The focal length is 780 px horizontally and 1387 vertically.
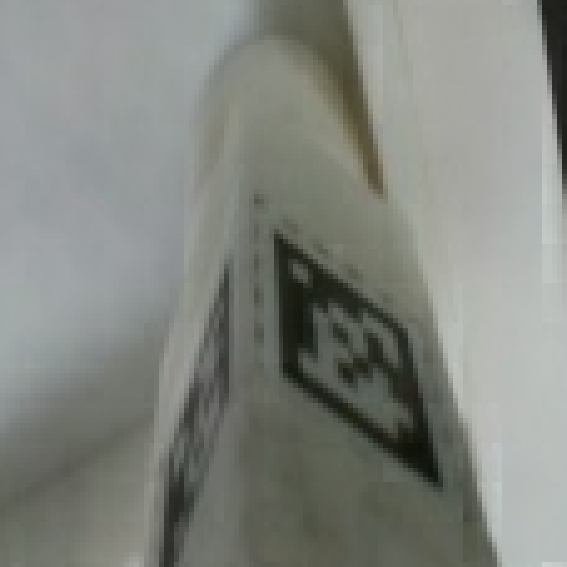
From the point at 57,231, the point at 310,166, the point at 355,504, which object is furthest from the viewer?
the point at 57,231

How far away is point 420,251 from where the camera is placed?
13.3cm

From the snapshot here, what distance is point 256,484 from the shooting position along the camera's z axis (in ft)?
0.233

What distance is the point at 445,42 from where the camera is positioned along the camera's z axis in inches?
4.84

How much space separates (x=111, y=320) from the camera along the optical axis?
16.0 cm

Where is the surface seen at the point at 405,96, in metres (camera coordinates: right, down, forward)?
(0.019, -0.017, 0.125)

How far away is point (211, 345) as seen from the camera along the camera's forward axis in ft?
0.324

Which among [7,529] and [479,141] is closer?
[479,141]

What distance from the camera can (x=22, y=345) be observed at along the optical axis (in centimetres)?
16.0

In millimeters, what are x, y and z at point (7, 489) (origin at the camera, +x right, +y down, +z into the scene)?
(-59, 25, 169)

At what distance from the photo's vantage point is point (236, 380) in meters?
0.081

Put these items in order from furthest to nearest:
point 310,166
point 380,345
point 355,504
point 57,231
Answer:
1. point 57,231
2. point 310,166
3. point 380,345
4. point 355,504

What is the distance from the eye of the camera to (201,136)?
0.146 metres

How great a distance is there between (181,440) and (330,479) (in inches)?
1.20

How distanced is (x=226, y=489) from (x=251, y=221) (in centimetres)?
3.1

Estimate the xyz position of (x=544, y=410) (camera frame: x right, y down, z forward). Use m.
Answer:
(0.047, 0.013, 0.143)

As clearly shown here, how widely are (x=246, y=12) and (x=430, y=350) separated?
58 mm

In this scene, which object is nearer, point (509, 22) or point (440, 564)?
point (440, 564)

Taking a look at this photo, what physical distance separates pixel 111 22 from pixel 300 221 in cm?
5.5

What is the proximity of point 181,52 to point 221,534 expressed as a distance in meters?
0.084

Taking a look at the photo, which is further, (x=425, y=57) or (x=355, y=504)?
(x=425, y=57)

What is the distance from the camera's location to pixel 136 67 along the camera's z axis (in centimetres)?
14.7

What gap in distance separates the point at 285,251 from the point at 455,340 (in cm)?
4.8
